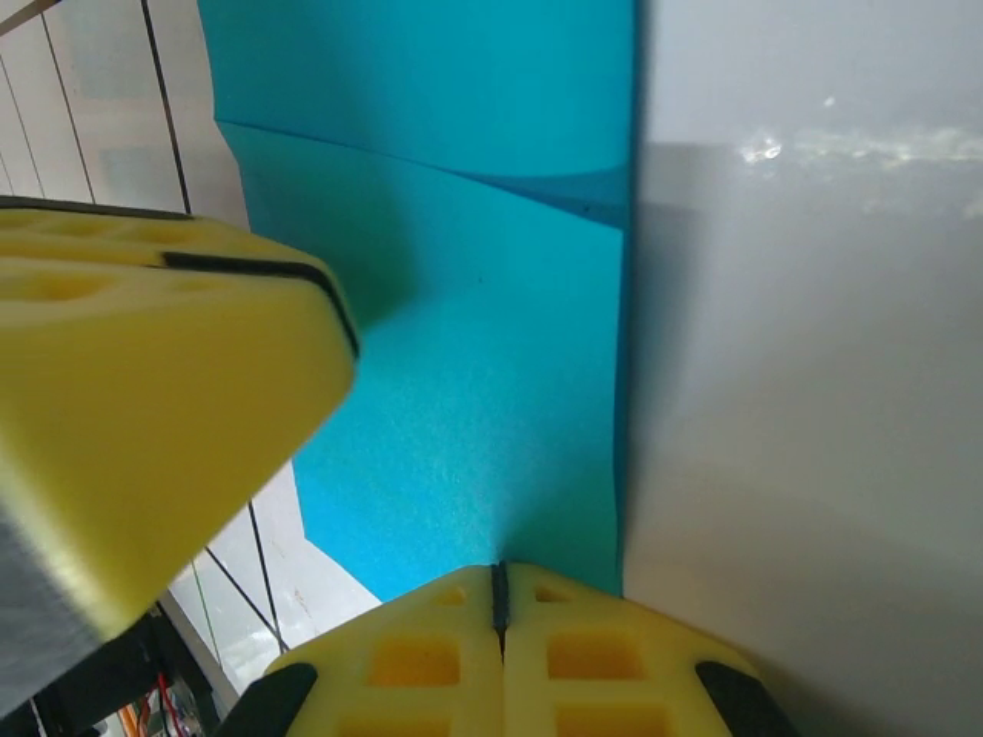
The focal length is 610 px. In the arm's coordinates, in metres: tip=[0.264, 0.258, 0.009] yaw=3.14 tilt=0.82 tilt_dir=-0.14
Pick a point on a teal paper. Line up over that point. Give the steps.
Teal paper: pixel (466, 453)
Spot straight below the gripper: (515, 591)
Gap right in the picture ≈ -0.009 m
Gap up in the picture ≈ 0.021 m
Picture right, in the arm's axes = (cos(yaw), sin(yaw)) = (cos(3.14), sin(3.14)) = (-1.000, 0.002)
Picture up, in the arm's axes = (-sin(yaw), cos(yaw)) = (-0.002, -1.000)
Move = gap right · picture right + gap up · picture up = -0.009 · (-1.000, 0.002) + 0.021 · (-0.002, -1.000) = (0.009, -0.021) m
Goal = tip + move = (0.264, 0.258) + (0.009, -0.021) = (0.273, 0.237) m
Length of the move = √(0.009² + (-0.021)²) = 0.023 m
Already lined up (within 0.02 m)? 0.023 ≥ 0.02, so no
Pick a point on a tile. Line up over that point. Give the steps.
Tile: pixel (315, 594)
Spot straight below the gripper: (515, 591)
Gap right in the picture ≈ -0.080 m
Gap up in the picture ≈ -0.050 m
Picture right, in the arm's axes = (cos(yaw), sin(yaw)) = (cos(3.14), sin(3.14)) = (-1.000, 0.002)
Picture up, in the arm's axes = (-sin(yaw), cos(yaw)) = (-0.002, -1.000)
Move = gap right · picture right + gap up · picture up = -0.080 · (-1.000, 0.002) + (-0.050) · (-0.002, -1.000) = (0.080, 0.050) m
Goal = tip + move = (0.264, 0.258) + (0.080, 0.050) = (0.344, 0.308) m
Length of the move = √(0.080² + 0.050²) = 0.094 m
Already lined up (within 0.02 m)? 0.094 ≥ 0.02, so no
